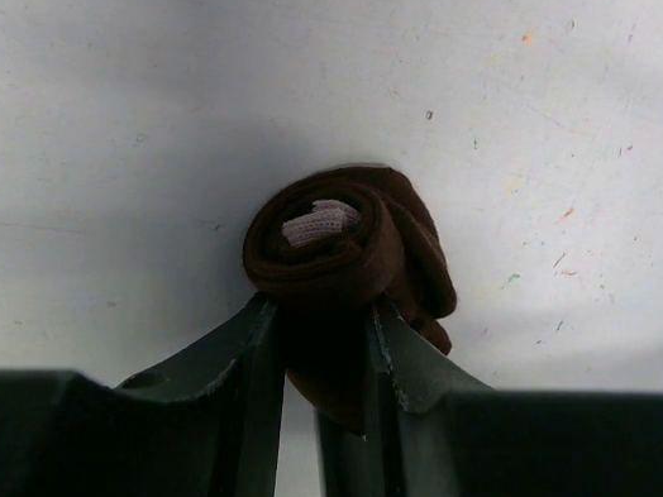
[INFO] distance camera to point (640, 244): 0.270 m
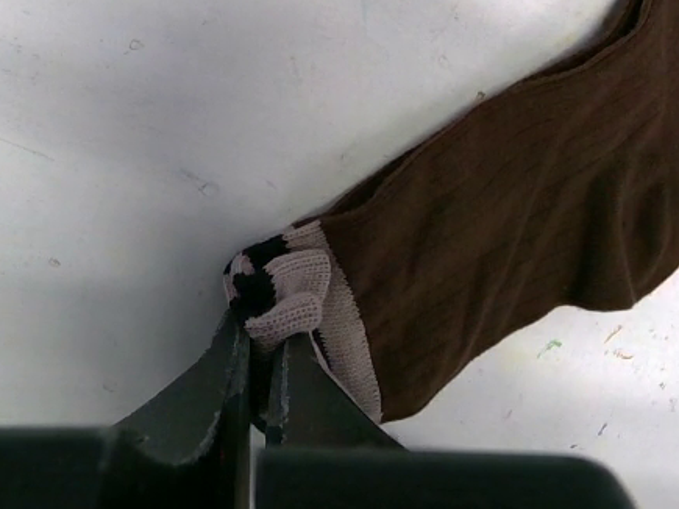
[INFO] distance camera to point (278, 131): 0.138 m
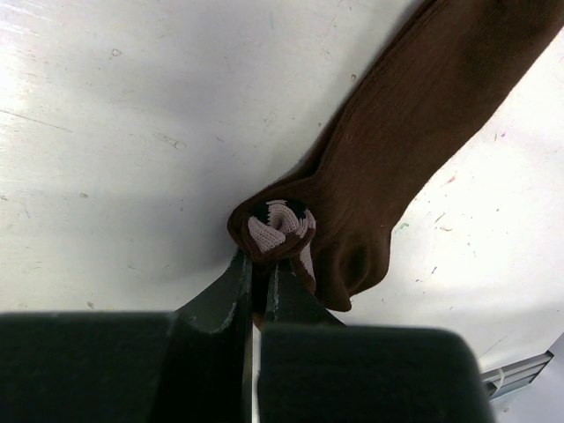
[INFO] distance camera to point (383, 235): 0.194 m
